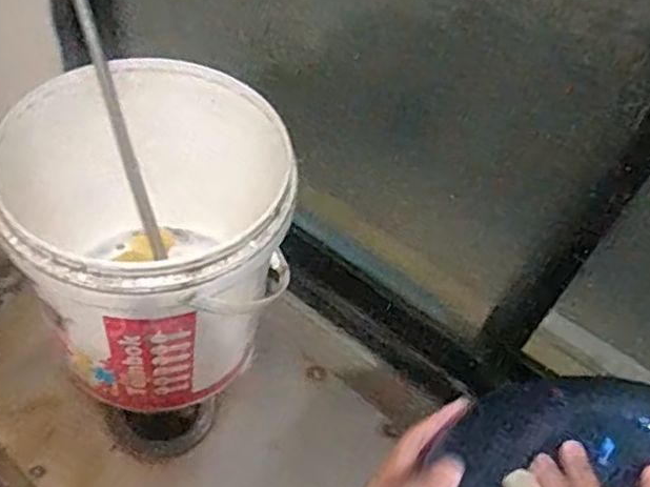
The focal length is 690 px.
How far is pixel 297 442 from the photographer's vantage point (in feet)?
2.955

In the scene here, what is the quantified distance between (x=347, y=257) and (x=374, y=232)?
0.049m

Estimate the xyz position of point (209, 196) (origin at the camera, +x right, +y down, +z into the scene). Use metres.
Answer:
(-0.160, -0.063, 0.941)

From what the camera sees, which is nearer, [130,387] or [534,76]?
[130,387]

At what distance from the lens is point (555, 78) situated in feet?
2.791

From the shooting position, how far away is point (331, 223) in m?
0.950

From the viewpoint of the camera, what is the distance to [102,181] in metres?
0.861

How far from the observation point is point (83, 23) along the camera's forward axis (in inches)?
29.29

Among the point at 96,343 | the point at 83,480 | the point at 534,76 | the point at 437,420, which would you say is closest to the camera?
the point at 437,420

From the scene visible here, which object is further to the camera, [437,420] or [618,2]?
[618,2]

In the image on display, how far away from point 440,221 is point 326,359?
0.765 ft

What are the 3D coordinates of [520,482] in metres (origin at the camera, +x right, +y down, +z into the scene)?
(0.112, 0.141, 0.415)

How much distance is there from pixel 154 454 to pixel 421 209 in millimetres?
462

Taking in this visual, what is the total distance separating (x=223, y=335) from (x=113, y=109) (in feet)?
0.946

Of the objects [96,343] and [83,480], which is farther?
[83,480]

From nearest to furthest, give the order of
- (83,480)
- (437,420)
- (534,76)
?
(437,420) < (83,480) < (534,76)

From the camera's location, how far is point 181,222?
0.954 meters

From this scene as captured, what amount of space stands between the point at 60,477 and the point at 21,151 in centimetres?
38.4

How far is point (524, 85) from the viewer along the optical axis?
33.90 inches

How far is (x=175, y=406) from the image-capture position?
82.1cm

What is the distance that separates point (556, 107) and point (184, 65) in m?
0.425

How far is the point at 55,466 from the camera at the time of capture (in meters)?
0.770

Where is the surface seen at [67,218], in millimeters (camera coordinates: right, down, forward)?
(-331, -32, 855)
